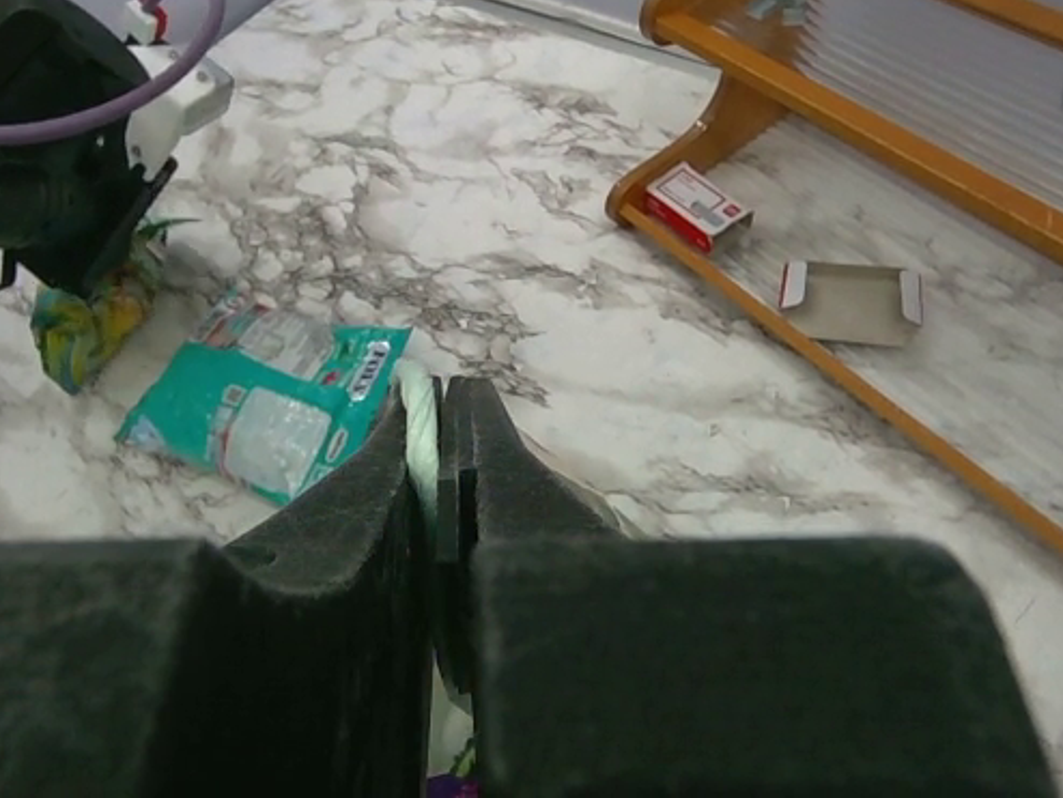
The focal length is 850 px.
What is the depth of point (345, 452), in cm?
51.3
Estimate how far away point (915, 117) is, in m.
0.432
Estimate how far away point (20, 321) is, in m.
0.676
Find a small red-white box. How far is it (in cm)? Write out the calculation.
Location: (685, 201)
Edge pixels: (656, 180), (734, 237)
Span in pixels = sqrt((734 - 656)^2 + (237 - 180)^2) = 97 px
True span ≈ 6.9 cm
Depth = focal length * true span / span in pixels = 850 * 6.9 / 97 = 60.5 cm
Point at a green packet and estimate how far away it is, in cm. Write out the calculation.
Location: (270, 399)
Edge pixels: (228, 476), (293, 312)
Span in pixels = sqrt((293 - 228)^2 + (476 - 312)^2) = 176 px
True span ≈ 11.6 cm
Depth = focal length * true span / span in pixels = 850 * 11.6 / 176 = 56.0 cm
